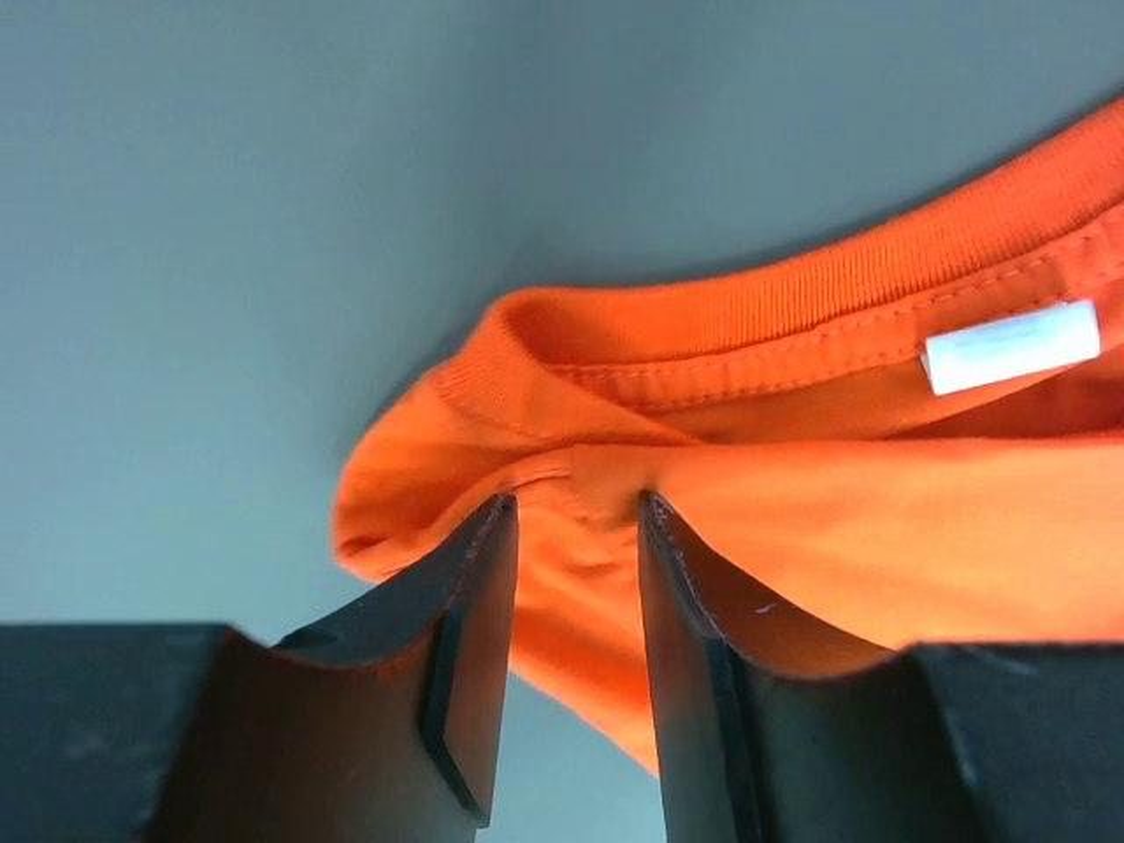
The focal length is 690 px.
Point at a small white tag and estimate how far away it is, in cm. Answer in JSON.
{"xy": [1010, 346], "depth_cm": 12.4}
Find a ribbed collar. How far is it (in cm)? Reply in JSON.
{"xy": [773, 308], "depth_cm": 13.8}
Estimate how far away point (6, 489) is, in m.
0.174
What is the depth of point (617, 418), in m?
0.140
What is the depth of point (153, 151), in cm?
13.5
